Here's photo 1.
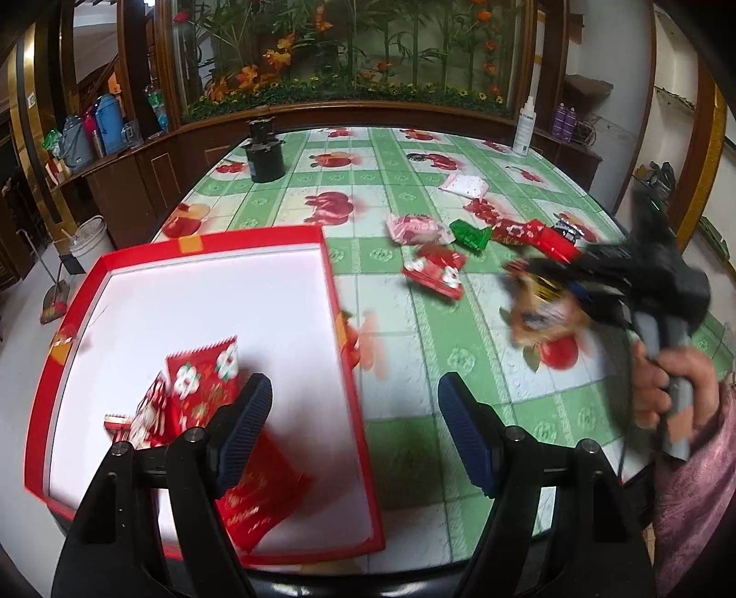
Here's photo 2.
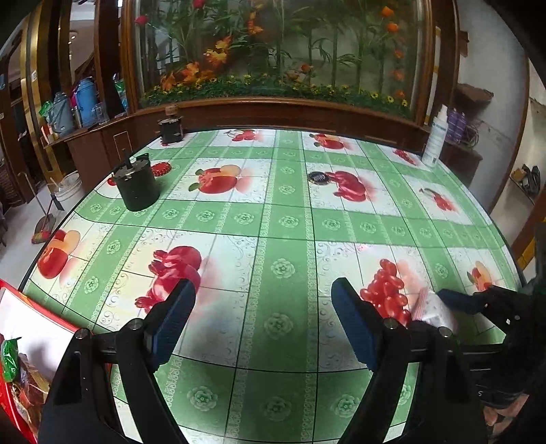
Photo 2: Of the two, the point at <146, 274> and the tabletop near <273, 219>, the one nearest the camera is the point at <146, 274>.
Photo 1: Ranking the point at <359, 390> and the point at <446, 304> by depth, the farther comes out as the point at <446, 304>.
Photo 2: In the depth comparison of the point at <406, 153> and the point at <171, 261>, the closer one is the point at <171, 261>.
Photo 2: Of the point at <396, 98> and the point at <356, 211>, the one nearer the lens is the point at <356, 211>.
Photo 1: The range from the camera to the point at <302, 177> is 0.411 metres.
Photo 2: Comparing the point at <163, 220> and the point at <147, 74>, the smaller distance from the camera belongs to the point at <163, 220>.
